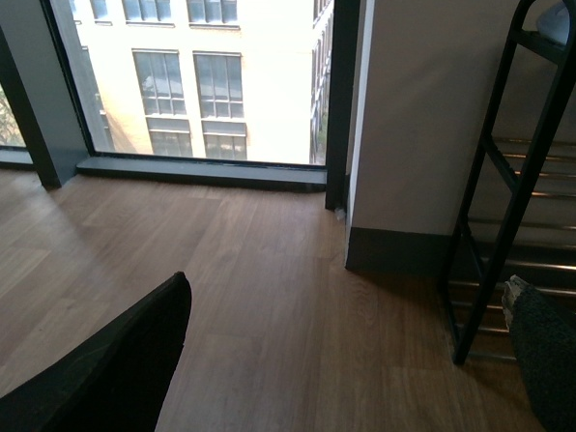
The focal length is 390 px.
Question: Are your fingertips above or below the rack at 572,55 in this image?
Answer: In the image, the fingertips are below the rack at 572,55.

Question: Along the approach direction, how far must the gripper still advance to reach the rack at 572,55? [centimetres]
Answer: Roughly 30.8cm.

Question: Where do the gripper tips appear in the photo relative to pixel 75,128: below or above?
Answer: The gripper tips appear below pixel 75,128 in the photo.

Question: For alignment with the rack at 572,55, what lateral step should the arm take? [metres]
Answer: Maybe 0.243m to the right.

